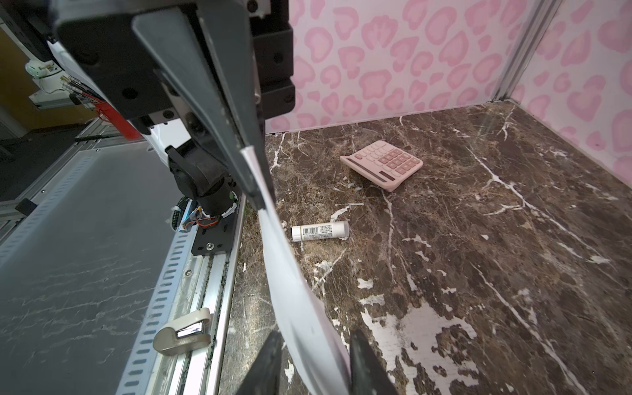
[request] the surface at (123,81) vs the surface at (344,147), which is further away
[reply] The surface at (344,147)
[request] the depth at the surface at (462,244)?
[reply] 35.6cm
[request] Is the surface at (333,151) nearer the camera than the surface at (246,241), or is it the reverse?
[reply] The surface at (246,241)
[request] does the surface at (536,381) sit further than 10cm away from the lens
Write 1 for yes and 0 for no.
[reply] 1
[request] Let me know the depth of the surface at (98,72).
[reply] 9.2cm
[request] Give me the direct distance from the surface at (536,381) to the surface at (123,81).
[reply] 44.1cm
